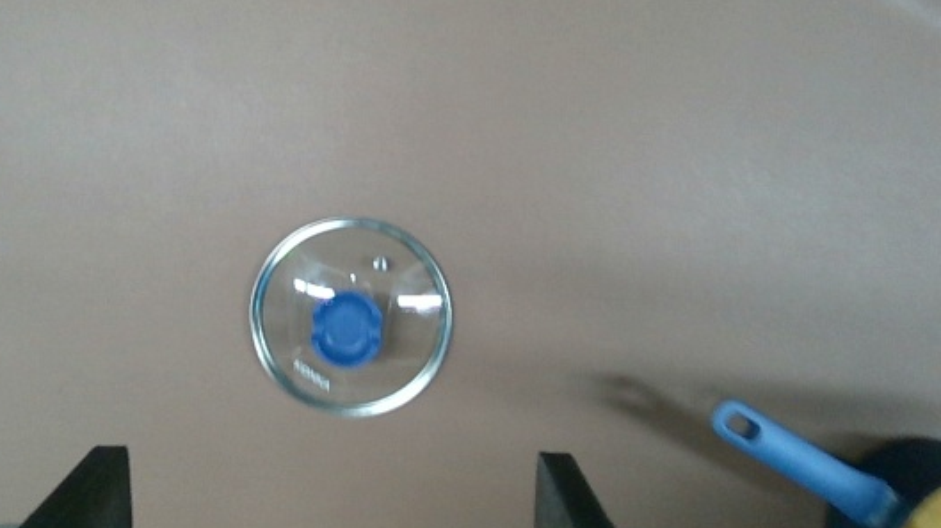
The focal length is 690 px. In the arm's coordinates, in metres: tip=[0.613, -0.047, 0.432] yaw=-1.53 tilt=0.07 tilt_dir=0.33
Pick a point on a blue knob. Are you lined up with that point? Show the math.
Blue knob: pixel (345, 320)
Going straight down, the gripper lands at: (377, 293)
Offset right in the picture: about -0.024 m
Offset up in the picture: about -0.014 m
Picture right, in the arm's axes = (cos(yaw), sin(yaw)) = (cos(-1.53), sin(-1.53)) = (0.041, -0.999)
Picture up, in the arm's axes = (-sin(yaw), cos(yaw)) = (0.999, 0.041)
Move = offset right * picture right + offset up * picture up = -0.024 * (0.041, -0.999) + (-0.014) * (0.999, 0.041) = (-0.015, 0.023) m
Target = tip + move = (0.613, -0.047) + (-0.015, 0.023) = (0.598, -0.024) m
Distance to move = sqrt((-0.015)^2 + 0.023^2) = 0.027 m
Lined up (within 0.02 m)? 0.027 >= 0.02, so no
